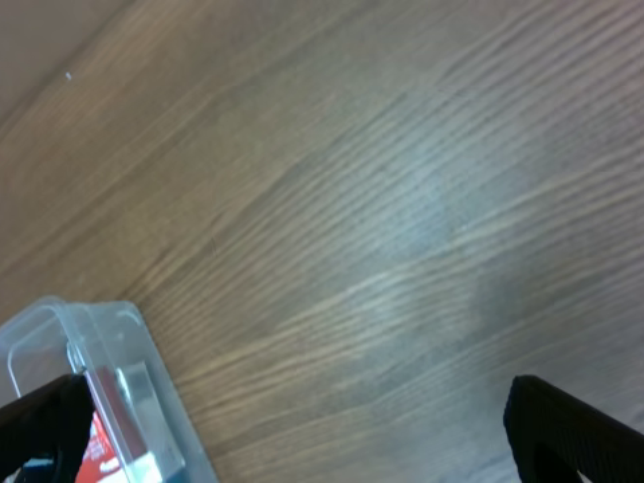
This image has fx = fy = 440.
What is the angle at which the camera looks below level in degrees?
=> 73
